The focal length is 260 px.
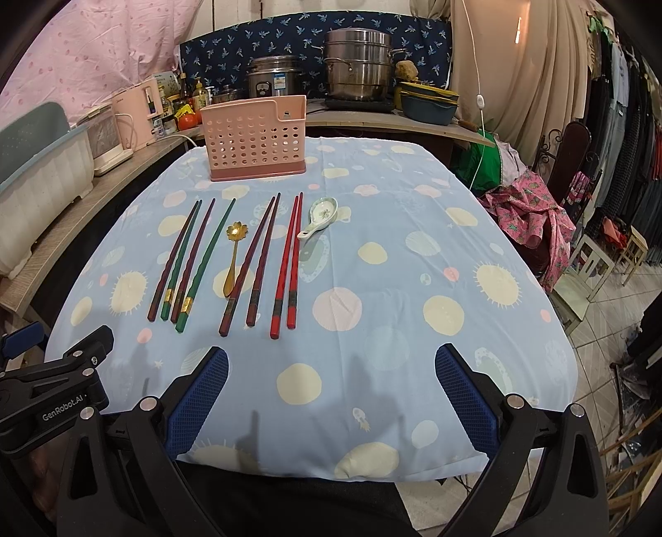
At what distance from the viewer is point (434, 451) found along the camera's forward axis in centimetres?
14.8

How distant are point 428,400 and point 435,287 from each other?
0.408ft

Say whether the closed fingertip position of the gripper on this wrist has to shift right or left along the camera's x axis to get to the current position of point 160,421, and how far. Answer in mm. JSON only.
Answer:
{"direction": "left", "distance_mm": 56}

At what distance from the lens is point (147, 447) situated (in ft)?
0.14

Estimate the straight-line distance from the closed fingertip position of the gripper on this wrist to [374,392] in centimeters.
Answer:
8.0

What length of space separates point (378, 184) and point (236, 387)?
0.38 m

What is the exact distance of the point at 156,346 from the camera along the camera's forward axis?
199 mm

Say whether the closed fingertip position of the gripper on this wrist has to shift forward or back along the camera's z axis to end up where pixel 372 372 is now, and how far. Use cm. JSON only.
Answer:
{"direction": "forward", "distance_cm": 6.4}

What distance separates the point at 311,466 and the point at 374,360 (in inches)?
3.93

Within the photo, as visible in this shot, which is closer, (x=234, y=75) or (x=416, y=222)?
(x=416, y=222)

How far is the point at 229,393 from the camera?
6.92 inches

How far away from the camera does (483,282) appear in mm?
264

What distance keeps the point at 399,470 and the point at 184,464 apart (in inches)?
6.35

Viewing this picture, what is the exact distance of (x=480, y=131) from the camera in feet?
2.63

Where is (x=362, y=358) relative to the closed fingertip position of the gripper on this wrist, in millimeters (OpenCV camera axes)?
(24, 30, 74)

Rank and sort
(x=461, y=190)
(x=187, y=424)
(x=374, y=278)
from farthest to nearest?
(x=461, y=190) → (x=374, y=278) → (x=187, y=424)

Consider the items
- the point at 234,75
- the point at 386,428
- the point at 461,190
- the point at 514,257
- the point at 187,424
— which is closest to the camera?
the point at 187,424

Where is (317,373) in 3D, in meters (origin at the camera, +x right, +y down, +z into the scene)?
(-0.012, 0.075, 0.192)

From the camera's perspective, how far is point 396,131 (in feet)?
2.51

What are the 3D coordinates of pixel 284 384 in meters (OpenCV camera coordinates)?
(-0.038, 0.083, 0.184)

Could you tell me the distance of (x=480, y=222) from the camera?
353 mm

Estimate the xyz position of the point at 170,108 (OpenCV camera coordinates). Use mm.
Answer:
(-743, -776, 807)

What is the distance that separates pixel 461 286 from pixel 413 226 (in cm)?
11.2

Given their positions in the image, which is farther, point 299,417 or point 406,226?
point 406,226

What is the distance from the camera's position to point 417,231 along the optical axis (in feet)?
1.06

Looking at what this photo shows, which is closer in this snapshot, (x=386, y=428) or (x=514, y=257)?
(x=386, y=428)

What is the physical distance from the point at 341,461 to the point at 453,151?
1.10m
